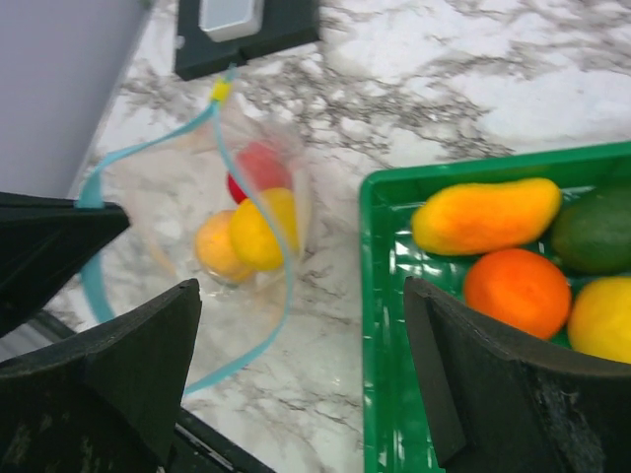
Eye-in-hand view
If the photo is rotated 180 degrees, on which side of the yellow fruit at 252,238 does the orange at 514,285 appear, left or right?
left
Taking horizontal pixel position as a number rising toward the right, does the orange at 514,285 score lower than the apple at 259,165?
no
